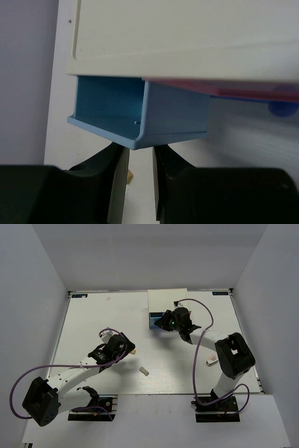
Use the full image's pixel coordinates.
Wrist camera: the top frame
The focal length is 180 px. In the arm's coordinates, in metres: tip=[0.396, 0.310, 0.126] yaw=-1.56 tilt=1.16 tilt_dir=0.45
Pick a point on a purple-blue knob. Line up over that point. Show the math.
Purple-blue knob: pixel (280, 108)
Spot straight below the gripper: (206, 134)
Gap right in the image ≈ 0.085 m
Gap up in the image ≈ 0.020 m
Image right, in the arm's axes = (cos(yaw), sin(yaw)) = (cos(-1.56), sin(-1.56)) = (0.011, -1.000)
Image up, in the arm's axes = (-sin(yaw), cos(yaw)) = (1.000, 0.011)
Move = gap right × image right + gap up × image up = 0.085 × (0.011, -1.000) + 0.020 × (1.000, 0.011) = (0.021, -0.085) m
Target = tip + move = (0.396, 0.310) + (0.021, -0.085) = (0.417, 0.225) m
Length of the move = √(0.021² + (-0.085)²) = 0.088 m
Already lined up (within 0.02 m)? 0.088 ≥ 0.02, so no
